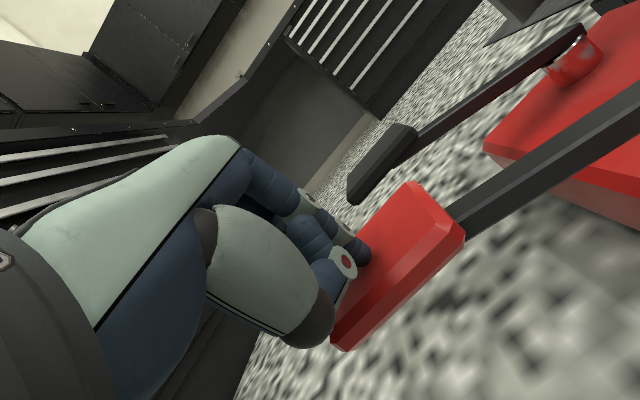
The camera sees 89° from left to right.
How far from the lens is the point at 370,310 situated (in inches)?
4.96

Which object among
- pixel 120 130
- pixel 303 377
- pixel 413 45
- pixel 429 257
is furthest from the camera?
pixel 413 45

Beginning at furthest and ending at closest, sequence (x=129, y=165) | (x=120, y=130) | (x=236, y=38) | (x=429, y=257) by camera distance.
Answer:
(x=236, y=38)
(x=120, y=130)
(x=129, y=165)
(x=429, y=257)

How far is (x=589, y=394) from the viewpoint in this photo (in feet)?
0.655

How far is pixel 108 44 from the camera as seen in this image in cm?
269.5

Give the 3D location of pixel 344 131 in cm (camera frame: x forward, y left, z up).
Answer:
(304.9, -22.7, 63.6)

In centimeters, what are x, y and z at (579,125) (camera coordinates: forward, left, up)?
(14.1, -11.2, 3.2)

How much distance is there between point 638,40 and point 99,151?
1406 mm

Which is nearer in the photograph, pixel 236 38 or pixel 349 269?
pixel 349 269

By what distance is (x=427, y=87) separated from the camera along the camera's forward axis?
1.583 metres

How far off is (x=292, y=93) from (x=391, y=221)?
3.019 meters

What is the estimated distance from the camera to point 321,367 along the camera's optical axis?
1.723 ft

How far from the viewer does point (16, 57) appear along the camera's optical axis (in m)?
2.015

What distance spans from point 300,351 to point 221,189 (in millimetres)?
633

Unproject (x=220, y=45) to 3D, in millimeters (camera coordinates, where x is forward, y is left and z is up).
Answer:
(2956, 896, 1391)

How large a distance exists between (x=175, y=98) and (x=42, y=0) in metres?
1.526

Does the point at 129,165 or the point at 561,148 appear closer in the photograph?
the point at 561,148

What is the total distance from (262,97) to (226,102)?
2.569ft

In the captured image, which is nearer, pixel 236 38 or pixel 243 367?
pixel 243 367

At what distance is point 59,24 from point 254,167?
4090 mm

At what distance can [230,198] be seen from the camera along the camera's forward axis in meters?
0.098

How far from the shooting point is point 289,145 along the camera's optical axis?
312.9 centimetres

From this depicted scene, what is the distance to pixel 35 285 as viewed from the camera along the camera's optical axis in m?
0.045
